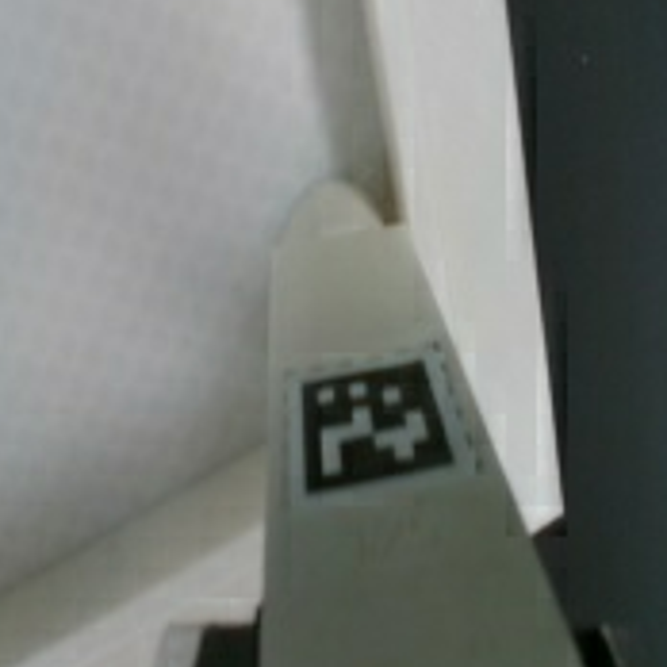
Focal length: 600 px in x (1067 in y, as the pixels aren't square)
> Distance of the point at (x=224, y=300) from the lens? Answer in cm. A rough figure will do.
16
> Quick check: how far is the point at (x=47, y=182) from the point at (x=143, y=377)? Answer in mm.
36
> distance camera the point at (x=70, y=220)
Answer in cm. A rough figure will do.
16
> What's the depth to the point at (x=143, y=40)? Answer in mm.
150
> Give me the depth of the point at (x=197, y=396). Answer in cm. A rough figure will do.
17
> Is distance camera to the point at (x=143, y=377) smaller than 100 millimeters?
No.
